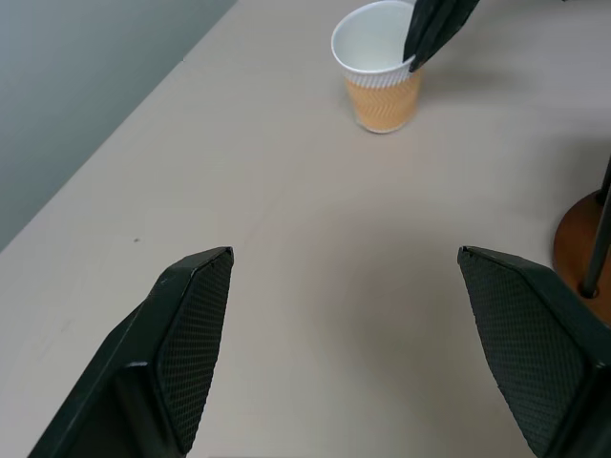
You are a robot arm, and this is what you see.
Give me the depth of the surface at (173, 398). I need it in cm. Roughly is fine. 6
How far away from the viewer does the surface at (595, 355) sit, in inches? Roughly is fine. 2
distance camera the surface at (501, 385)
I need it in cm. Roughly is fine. 8
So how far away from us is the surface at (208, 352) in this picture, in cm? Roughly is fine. 8
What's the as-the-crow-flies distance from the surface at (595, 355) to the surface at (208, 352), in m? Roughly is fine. 0.07
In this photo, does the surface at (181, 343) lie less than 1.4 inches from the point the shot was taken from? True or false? false
